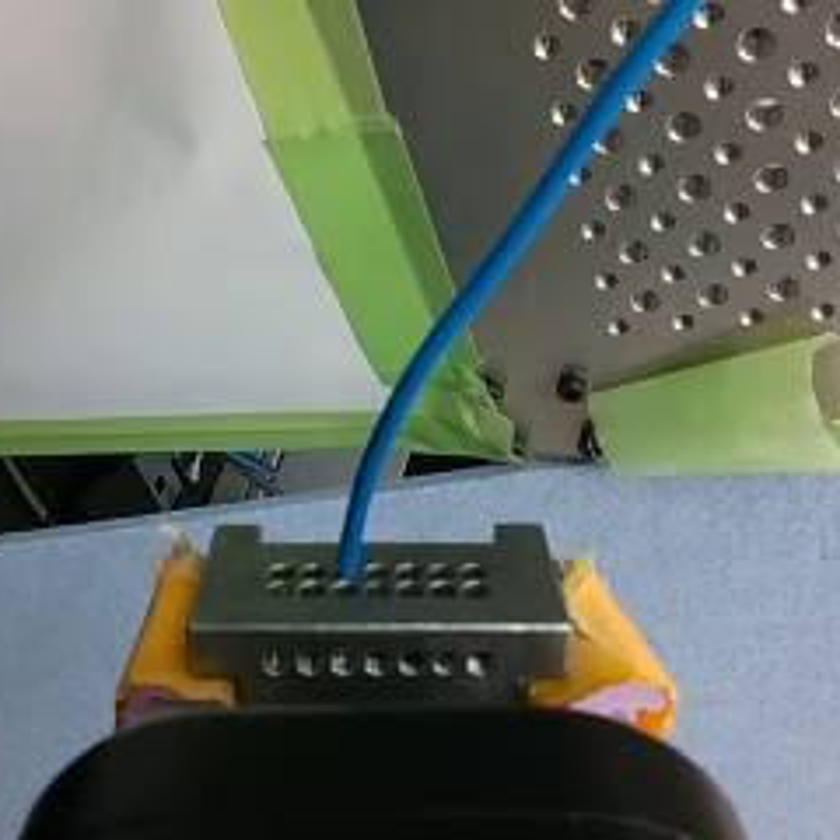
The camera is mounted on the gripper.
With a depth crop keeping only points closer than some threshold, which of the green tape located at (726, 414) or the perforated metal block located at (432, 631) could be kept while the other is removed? The perforated metal block.
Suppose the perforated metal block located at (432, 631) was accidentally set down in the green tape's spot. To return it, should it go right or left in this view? Left.
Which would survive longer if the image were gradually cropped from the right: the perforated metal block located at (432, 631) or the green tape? The perforated metal block.
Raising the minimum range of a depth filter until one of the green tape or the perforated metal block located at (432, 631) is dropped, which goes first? The perforated metal block.
